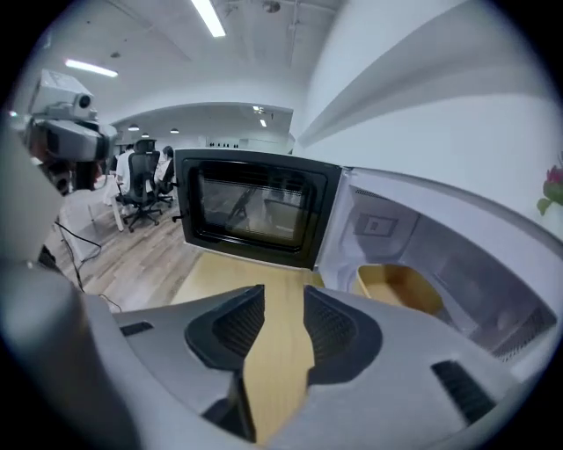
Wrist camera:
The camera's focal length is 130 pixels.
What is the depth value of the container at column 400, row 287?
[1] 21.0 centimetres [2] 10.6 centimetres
[1] 21.0 centimetres
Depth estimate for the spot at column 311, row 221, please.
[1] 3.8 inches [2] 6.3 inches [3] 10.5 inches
[3] 10.5 inches
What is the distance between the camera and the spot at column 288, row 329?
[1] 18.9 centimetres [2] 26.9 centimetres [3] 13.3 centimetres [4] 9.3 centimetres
[1] 18.9 centimetres
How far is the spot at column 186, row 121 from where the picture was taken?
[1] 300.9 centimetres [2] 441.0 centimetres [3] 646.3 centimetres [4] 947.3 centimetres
[1] 300.9 centimetres
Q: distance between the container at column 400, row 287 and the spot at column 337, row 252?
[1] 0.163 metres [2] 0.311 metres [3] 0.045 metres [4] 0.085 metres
[1] 0.163 metres
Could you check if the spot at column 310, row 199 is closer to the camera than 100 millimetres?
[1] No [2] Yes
[1] No
